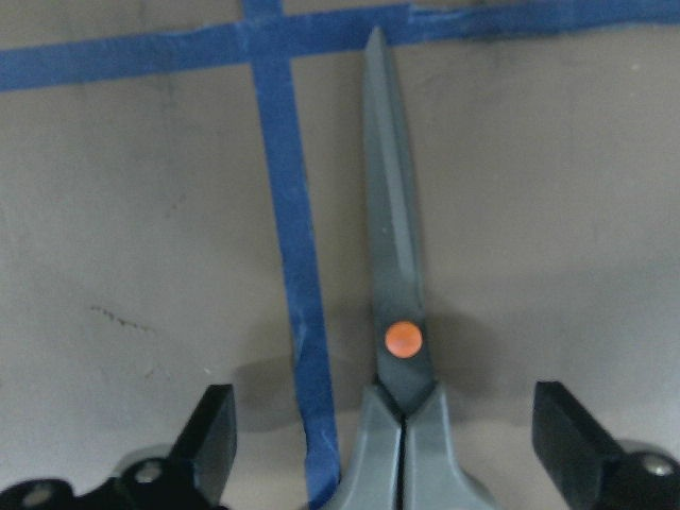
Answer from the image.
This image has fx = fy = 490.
The distance between the lens and pixel (615,435) is 15.0 cm.
In this image, the depth of pixel (309,67) is roughly 12.8 cm.
The estimated distance from pixel (540,84) to pixel (517,295) is 5.8 cm.
The range from the camera to pixel (517,295) is 14.1 cm.
The distance from the camera to pixel (167,28) is 12.5 cm.
Looking through the camera, pixel (45,61) is about 12.6 cm away.
